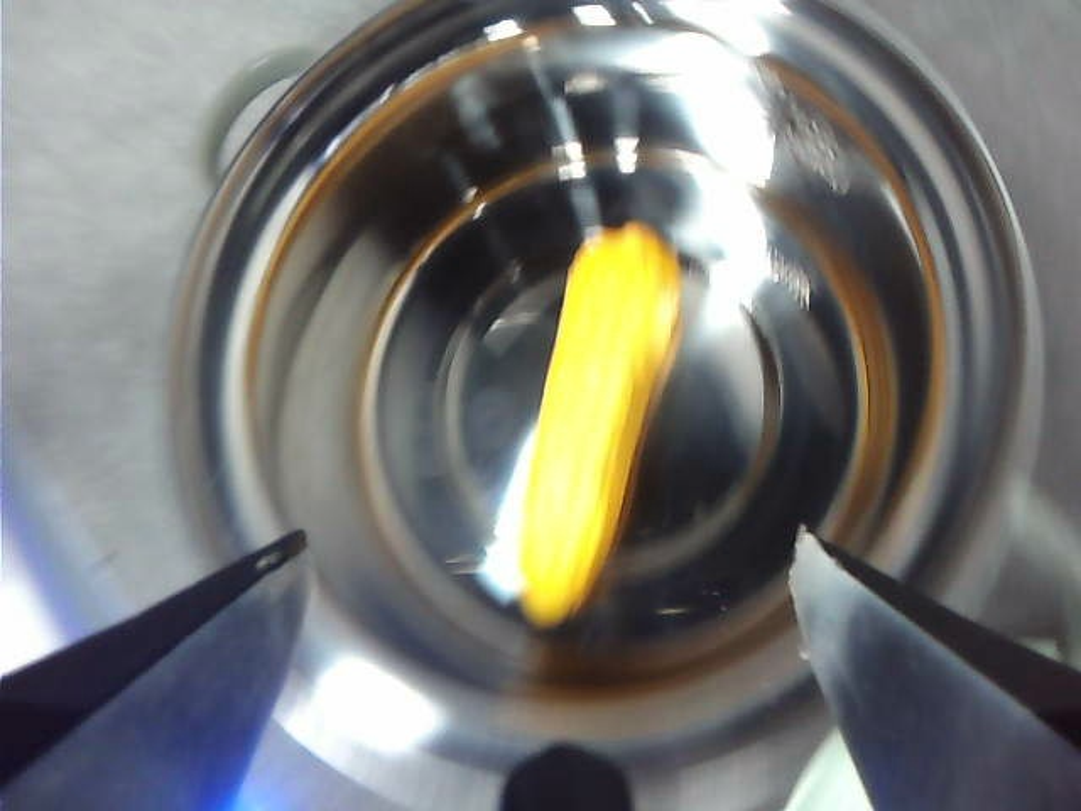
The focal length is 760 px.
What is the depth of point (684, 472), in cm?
30.5
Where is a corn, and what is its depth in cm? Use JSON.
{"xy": [600, 413], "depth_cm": 24.7}
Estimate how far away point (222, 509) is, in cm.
21.8
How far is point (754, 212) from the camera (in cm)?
28.4
